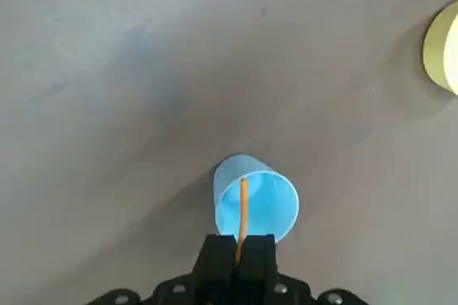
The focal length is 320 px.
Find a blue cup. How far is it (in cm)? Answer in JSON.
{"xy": [272, 194], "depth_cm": 33.4}
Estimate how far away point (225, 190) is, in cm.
28.0
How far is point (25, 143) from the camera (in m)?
0.283
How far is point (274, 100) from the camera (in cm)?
33.9
